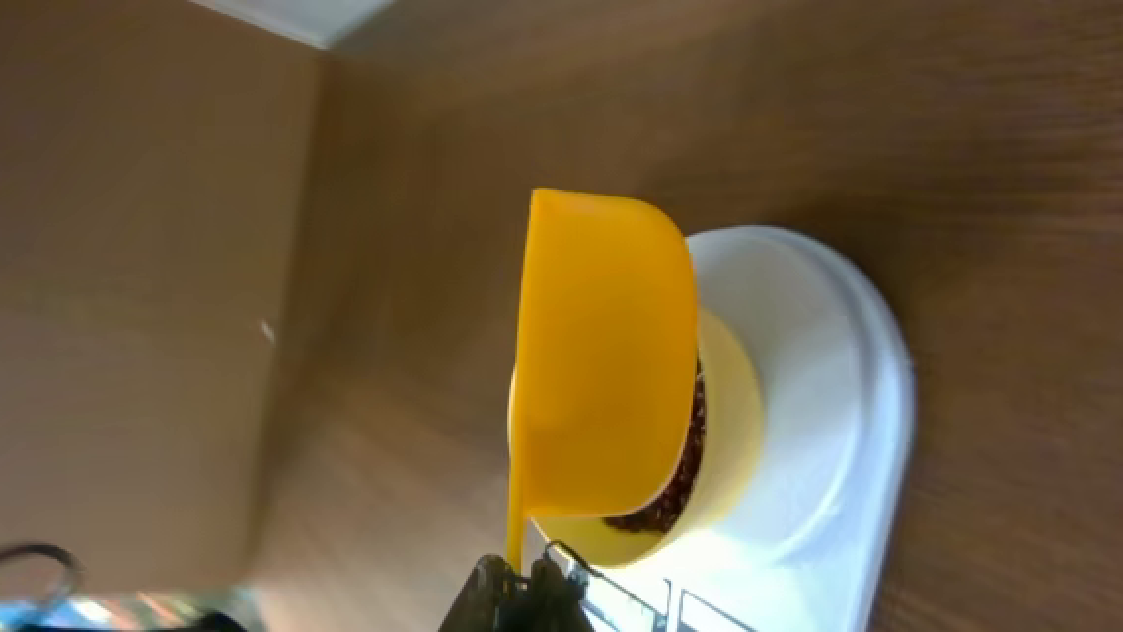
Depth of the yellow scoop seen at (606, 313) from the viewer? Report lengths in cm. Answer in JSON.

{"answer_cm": 10.1}

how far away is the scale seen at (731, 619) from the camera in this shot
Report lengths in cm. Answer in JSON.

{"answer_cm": 26.4}

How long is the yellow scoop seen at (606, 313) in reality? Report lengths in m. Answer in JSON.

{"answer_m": 0.055}

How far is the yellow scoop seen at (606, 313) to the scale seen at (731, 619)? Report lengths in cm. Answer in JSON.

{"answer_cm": 21.3}

